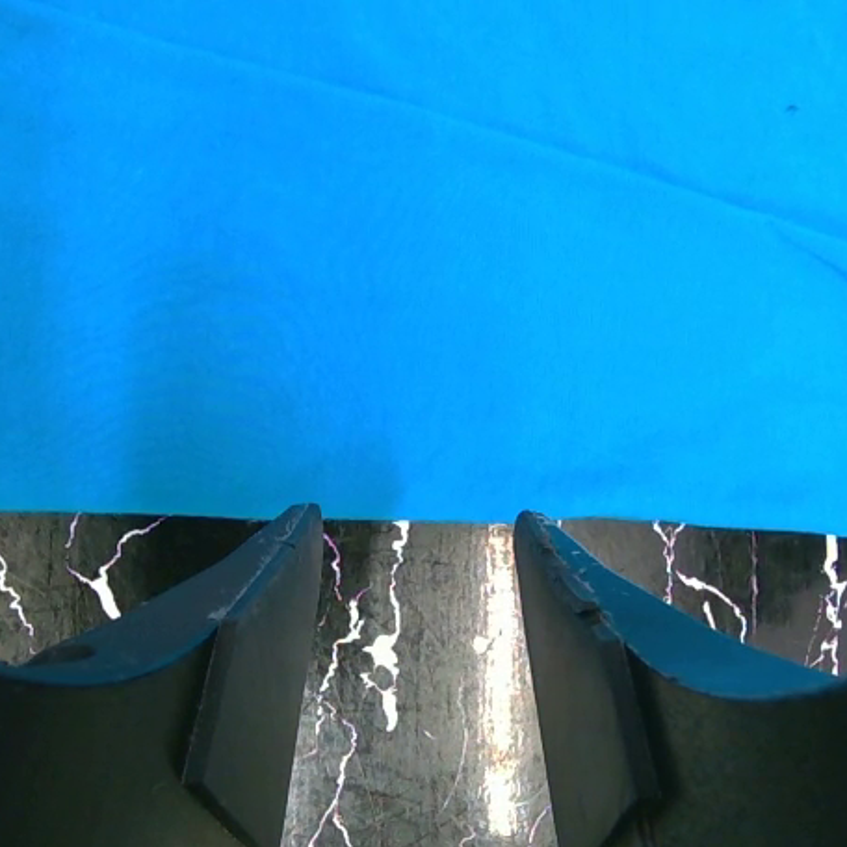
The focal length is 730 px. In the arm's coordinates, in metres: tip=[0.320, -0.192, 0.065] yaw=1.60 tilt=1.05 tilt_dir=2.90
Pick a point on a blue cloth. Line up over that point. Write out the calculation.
Blue cloth: pixel (439, 253)
Going straight down, the gripper lands at: (336, 532)
Error right in the picture: about 0.026 m
Error up in the picture: about 0.081 m
Picture right, in the arm's axes = (cos(yaw), sin(yaw)) = (cos(1.60), sin(1.60)) = (-0.029, 1.000)
Picture up, in the arm's axes = (-sin(yaw), cos(yaw)) = (-1.000, -0.029)
Move = error right * picture right + error up * picture up = 0.026 * (-0.029, 1.000) + 0.081 * (-1.000, -0.029) = (-0.082, 0.024) m
Target = tip + move = (0.320, -0.192) + (-0.082, 0.024) = (0.238, -0.168) m
Length of the move = sqrt((-0.082)^2 + 0.024^2) = 0.085 m
Lined up before the move (within 0.02 m)? 0.085 >= 0.02, so no
